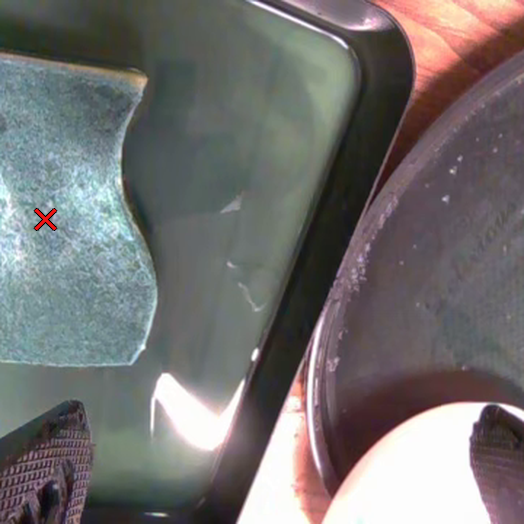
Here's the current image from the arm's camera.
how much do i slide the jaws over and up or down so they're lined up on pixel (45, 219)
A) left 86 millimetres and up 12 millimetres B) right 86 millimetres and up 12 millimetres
A
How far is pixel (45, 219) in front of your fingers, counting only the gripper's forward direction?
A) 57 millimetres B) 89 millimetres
B
